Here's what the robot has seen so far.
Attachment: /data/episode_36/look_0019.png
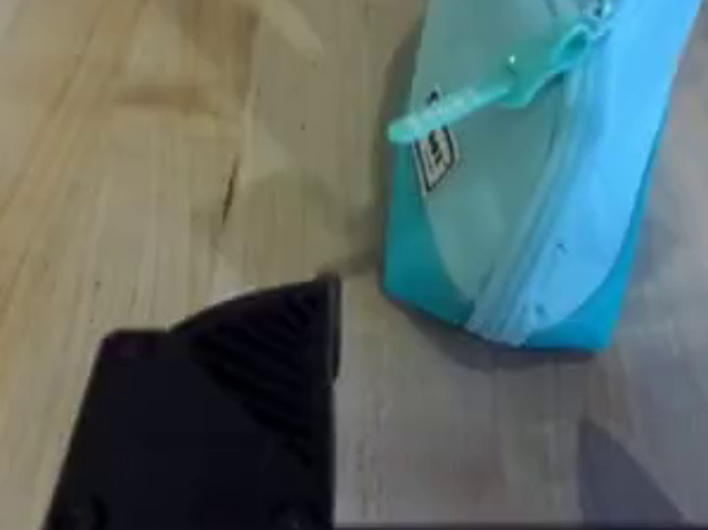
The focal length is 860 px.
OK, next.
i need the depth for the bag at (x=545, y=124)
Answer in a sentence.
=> The bag at (x=545, y=124) appears at a camera distance of 0.23 metres.
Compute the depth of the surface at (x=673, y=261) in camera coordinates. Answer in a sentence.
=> The distance between the lens and the surface at (x=673, y=261) is 0.32 metres.
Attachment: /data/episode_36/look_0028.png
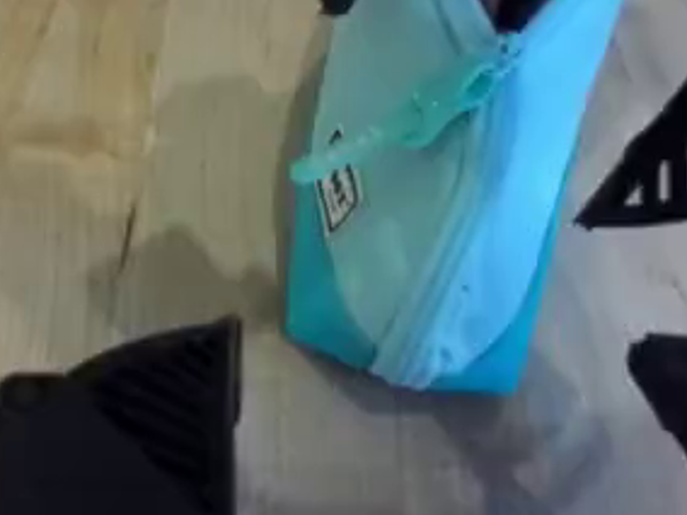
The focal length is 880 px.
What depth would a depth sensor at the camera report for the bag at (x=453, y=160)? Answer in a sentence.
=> The estimated depth of the bag at (x=453, y=160) from the camera is 0.24 metres.
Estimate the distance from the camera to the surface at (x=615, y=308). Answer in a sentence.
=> The distance from the camera to the surface at (x=615, y=308) comes out to 0.34 metres.
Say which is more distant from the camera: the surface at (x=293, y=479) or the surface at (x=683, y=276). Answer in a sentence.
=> When the surface at (x=293, y=479) and the surface at (x=683, y=276) are compared by camera distance, the farther is the surface at (x=683, y=276).
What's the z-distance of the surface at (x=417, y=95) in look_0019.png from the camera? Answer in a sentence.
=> The camera is separated from the surface at (x=417, y=95) in look_0019.png by 0.29 metres.
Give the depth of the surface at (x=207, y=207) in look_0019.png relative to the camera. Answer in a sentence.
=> From where the picture was taken, the surface at (x=207, y=207) in look_0019.png is about 0.29 metres away.
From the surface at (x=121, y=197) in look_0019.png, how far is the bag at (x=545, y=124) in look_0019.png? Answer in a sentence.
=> distance from the surface at (x=121, y=197) in look_0019.png to the bag at (x=545, y=124) in look_0019.png is roughly 0.14 metres
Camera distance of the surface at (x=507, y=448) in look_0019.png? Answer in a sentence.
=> As far as I can tell, the surface at (x=507, y=448) in look_0019.png is 0.26 metres from the camera.
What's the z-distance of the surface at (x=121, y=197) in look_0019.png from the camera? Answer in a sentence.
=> The camera sees the surface at (x=121, y=197) in look_0019.png at a depth of 0.28 metres.
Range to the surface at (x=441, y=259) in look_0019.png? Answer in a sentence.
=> The surface at (x=441, y=259) in look_0019.png is at a depth of 0.26 metres.
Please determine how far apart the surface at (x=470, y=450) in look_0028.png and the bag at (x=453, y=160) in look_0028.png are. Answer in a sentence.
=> The straight-line distance between the surface at (x=470, y=450) in look_0028.png and the bag at (x=453, y=160) in look_0028.png is 0.09 metres.
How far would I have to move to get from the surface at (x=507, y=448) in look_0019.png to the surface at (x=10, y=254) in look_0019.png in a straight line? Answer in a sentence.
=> The surface at (x=507, y=448) in look_0019.png and the surface at (x=10, y=254) in look_0019.png are 0.16 metres apart.
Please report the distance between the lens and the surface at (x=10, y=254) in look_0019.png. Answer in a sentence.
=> The estimated depth of the surface at (x=10, y=254) in look_0019.png from the camera is 0.26 metres.
